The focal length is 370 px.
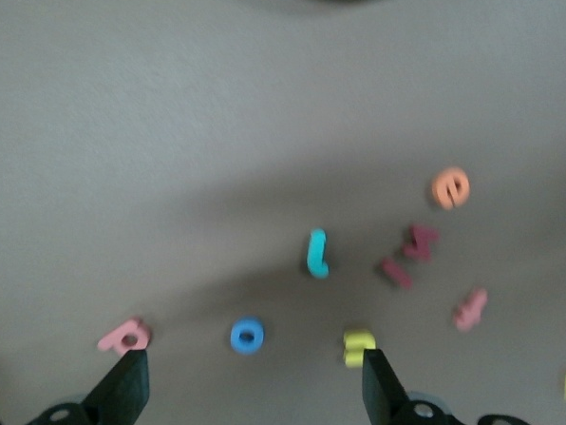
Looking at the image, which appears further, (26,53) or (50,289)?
(50,289)

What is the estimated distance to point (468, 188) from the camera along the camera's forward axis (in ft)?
0.900

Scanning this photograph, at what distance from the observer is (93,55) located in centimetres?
23.4

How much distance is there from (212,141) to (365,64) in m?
0.118

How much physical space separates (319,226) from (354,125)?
7.6cm

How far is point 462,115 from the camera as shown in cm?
27.0

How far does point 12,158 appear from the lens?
0.784ft

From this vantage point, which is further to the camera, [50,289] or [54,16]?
[50,289]

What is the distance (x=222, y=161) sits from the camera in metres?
0.255

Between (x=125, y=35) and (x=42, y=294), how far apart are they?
186mm

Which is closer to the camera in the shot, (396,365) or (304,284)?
(304,284)

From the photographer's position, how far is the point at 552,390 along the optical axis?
0.323 m

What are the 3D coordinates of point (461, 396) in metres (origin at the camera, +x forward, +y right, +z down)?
(0.312, 0.153, 0.157)

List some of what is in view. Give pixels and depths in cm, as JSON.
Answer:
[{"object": "salmon-red looped letter", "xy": [125, 338], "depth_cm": 26.6}]

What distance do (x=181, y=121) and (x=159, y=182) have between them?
0.145ft

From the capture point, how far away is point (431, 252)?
28.6 centimetres

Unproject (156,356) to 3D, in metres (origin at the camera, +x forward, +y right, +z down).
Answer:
(0.273, -0.096, 0.108)

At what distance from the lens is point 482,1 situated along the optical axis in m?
0.258
